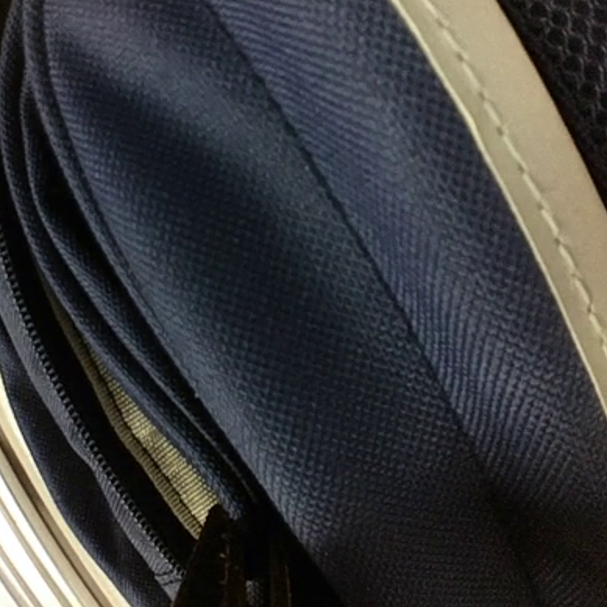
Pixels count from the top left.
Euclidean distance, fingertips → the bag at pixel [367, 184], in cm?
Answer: 6.7
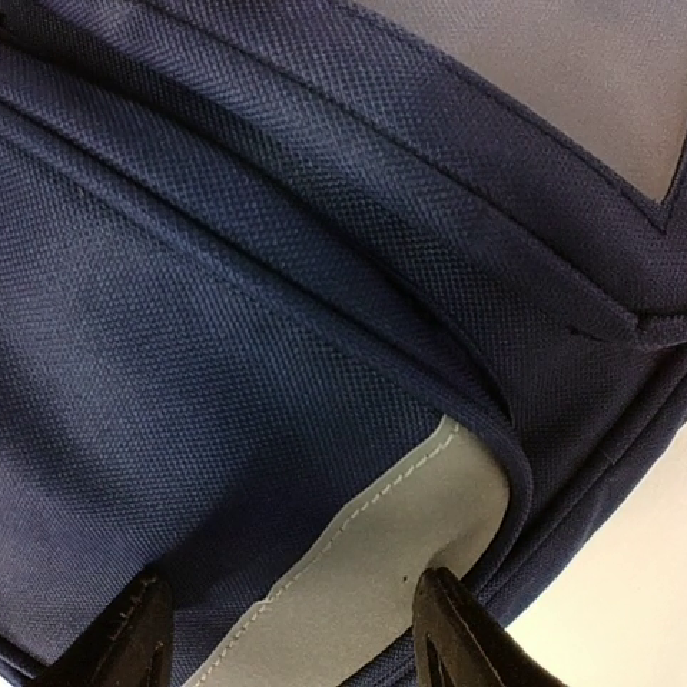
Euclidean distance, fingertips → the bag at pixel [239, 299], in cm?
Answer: 6.2
